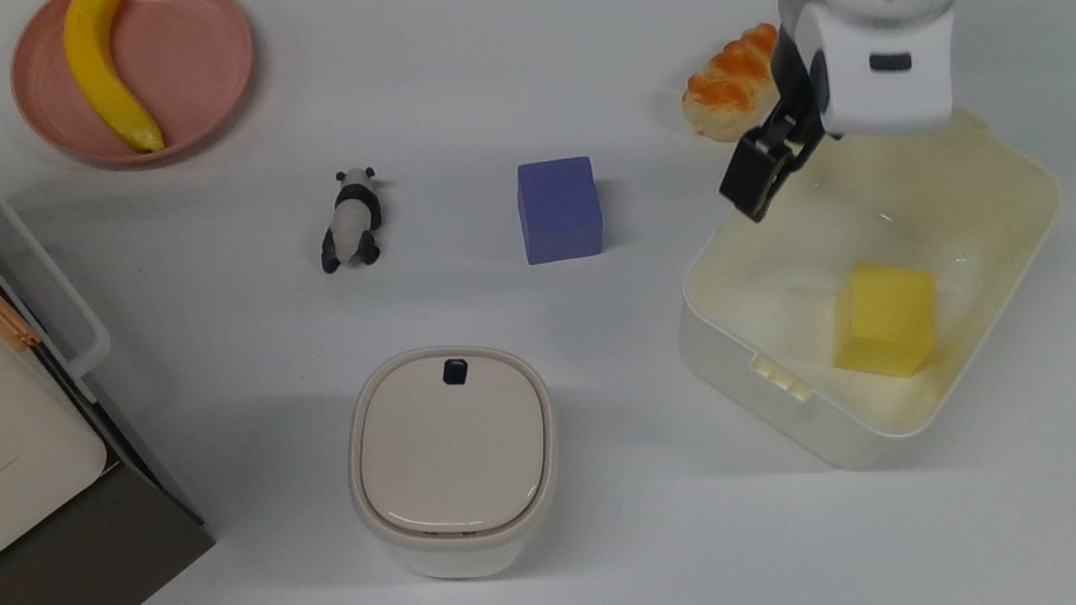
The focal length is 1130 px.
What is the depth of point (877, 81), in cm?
57.6
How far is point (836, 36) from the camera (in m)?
0.579
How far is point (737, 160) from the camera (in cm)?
68.8
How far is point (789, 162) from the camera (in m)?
0.709
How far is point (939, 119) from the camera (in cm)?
57.9
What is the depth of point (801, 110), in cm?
66.6
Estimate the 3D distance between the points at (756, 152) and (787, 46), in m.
0.066
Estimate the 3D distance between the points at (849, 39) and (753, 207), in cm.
15.5
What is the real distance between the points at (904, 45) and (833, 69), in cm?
3.9
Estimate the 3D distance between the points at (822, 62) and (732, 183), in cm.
14.5
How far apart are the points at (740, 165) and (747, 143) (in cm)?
2.0
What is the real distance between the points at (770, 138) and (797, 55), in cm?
5.9
